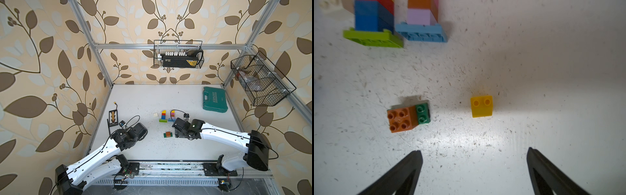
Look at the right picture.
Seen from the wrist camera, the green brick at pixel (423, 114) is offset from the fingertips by 8.1 cm to the left.
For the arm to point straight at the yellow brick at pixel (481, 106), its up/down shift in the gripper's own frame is 0.4 cm up.
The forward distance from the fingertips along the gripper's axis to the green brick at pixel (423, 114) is 8.1 cm.
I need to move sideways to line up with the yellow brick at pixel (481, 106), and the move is 1.2 cm to the right.
